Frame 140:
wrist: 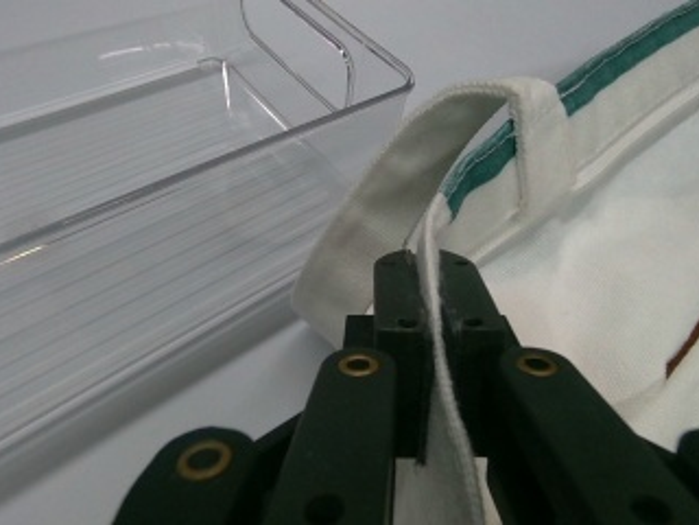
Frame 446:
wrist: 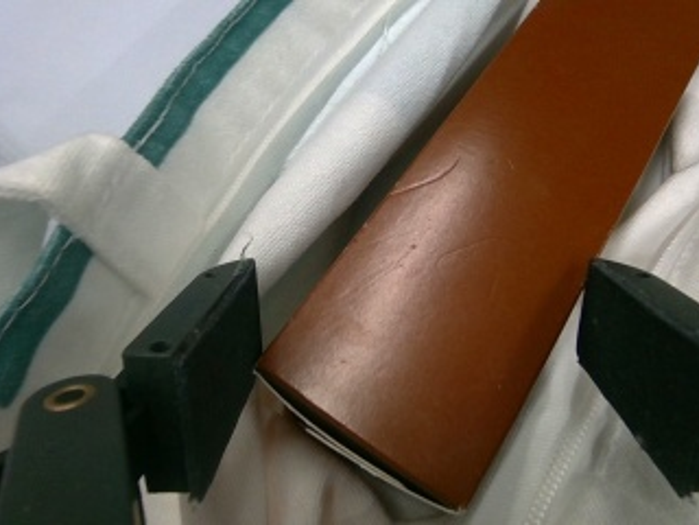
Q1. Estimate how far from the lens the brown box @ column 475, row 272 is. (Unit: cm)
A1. 11.2 cm

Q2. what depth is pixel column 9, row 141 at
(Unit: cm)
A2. 20.2 cm

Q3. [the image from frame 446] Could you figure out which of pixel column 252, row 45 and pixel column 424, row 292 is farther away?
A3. pixel column 252, row 45

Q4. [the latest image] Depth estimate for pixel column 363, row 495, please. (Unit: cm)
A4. 12.5 cm

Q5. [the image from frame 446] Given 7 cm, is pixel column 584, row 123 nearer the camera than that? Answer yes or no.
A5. no

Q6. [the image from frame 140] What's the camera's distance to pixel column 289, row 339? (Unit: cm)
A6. 18.7 cm

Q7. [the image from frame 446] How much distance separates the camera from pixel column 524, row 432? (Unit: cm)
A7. 11.5 cm

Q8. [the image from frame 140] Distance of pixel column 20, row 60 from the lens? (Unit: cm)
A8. 27.7 cm

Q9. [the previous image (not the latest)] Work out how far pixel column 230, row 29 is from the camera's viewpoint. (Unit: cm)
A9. 31.0 cm

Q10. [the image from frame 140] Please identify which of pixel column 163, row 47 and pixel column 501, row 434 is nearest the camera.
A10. pixel column 501, row 434

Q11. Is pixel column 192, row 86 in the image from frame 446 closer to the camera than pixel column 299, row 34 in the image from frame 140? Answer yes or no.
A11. yes

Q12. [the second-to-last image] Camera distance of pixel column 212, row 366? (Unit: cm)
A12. 17.9 cm

